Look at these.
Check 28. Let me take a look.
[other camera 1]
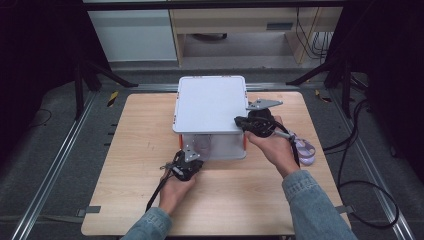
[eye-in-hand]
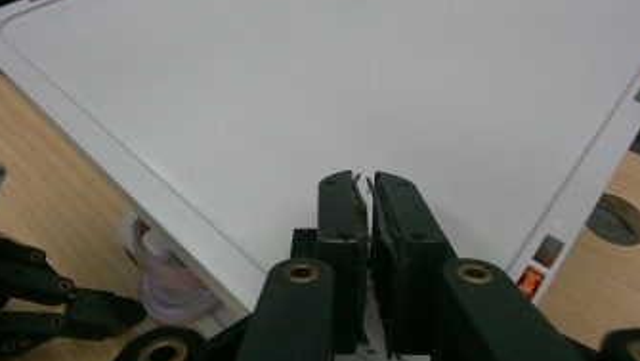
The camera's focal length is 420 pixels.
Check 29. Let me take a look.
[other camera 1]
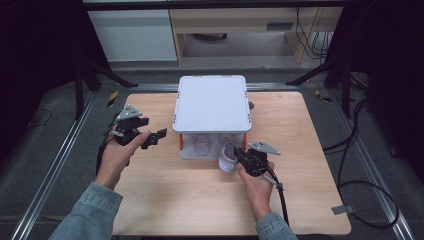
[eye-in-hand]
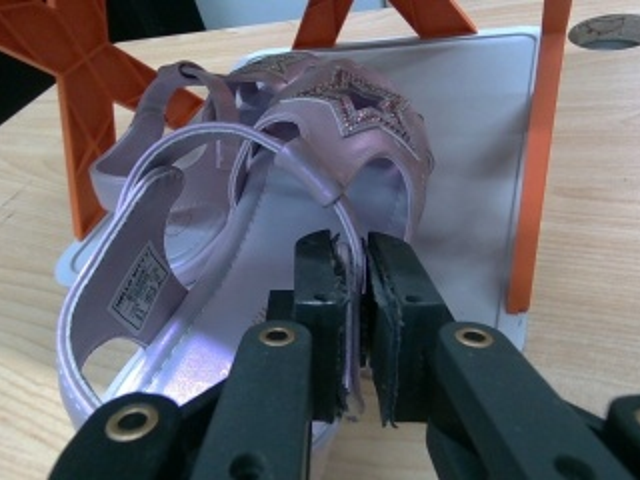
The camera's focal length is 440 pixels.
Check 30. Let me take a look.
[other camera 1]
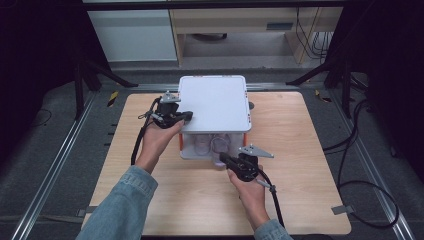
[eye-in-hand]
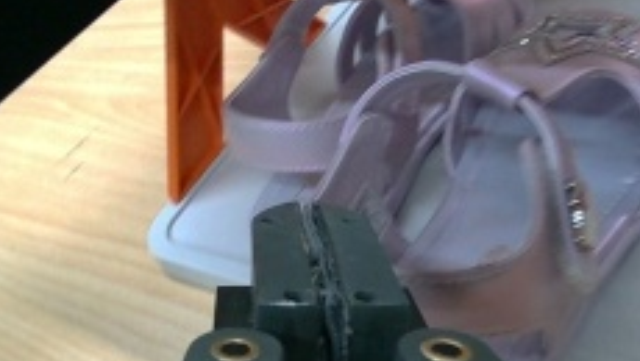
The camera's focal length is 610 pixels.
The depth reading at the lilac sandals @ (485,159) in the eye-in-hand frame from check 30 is 230 mm.
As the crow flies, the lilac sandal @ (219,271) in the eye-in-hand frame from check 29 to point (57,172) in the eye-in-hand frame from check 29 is 255 mm.
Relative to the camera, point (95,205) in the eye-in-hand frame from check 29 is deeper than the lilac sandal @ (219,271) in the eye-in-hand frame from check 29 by 88 mm.
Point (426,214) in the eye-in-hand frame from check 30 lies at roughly 222 mm from the camera.
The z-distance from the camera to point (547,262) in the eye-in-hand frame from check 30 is 136 mm.
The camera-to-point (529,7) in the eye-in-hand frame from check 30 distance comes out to 255 mm.
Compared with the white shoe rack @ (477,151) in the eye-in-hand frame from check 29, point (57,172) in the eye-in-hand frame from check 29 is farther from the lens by 122 mm.
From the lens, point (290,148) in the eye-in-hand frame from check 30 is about 188 mm away.
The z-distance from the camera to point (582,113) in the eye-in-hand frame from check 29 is 234 mm.
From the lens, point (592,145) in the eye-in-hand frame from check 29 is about 216 mm away.
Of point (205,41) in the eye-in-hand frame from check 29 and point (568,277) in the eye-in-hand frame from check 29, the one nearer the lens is point (568,277) in the eye-in-hand frame from check 29.
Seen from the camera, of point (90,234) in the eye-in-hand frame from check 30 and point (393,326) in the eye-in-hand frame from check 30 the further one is point (90,234) in the eye-in-hand frame from check 30.
